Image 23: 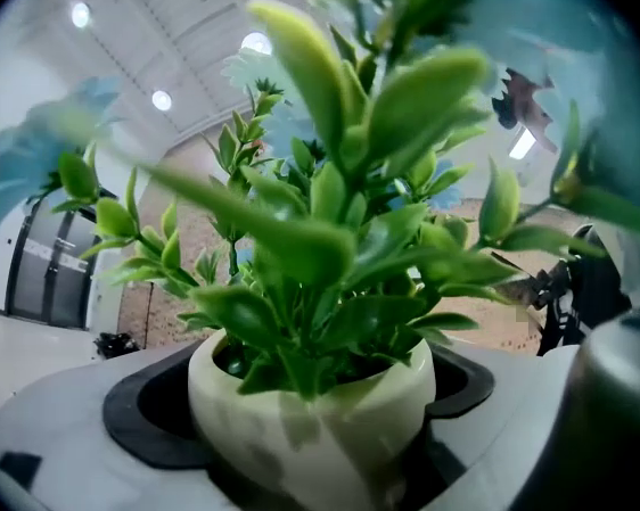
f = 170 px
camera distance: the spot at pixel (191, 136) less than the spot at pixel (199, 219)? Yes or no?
No
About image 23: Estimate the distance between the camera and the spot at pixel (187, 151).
3.14 m
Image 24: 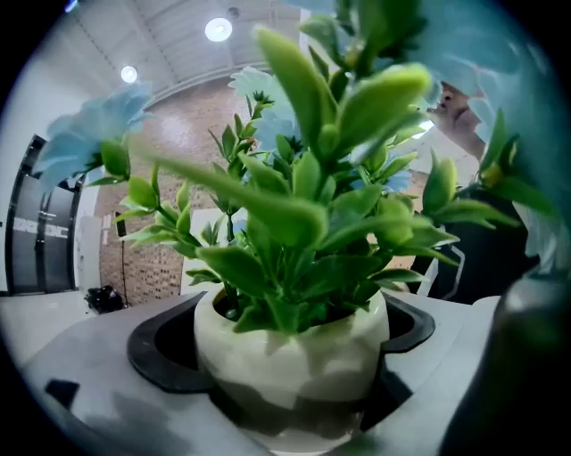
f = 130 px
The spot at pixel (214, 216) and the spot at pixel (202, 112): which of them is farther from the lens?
The spot at pixel (202, 112)
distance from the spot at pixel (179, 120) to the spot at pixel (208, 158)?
1.55 m
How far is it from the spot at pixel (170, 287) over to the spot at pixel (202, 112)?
3.12 m
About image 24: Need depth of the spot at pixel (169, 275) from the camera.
1.45 m
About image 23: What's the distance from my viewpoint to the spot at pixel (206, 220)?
2.16 m
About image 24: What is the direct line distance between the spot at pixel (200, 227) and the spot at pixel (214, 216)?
0.22 m
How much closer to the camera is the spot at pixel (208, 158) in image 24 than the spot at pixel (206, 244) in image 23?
0.29 m
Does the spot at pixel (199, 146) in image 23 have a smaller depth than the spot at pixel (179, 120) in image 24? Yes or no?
No
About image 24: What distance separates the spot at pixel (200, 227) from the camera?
1.48 m
